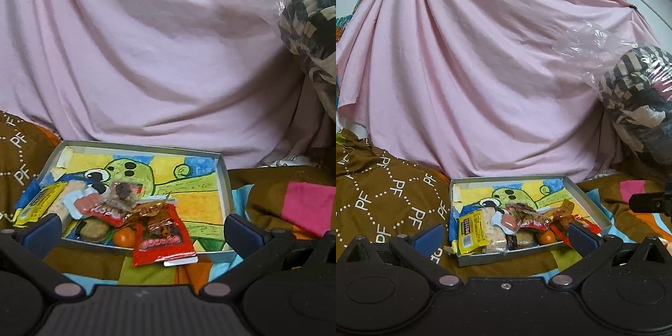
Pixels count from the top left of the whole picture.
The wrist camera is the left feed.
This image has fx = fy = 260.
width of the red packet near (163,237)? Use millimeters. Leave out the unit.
71
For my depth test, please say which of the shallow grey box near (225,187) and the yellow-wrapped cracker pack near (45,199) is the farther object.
shallow grey box
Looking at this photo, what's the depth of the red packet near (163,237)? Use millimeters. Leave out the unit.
329
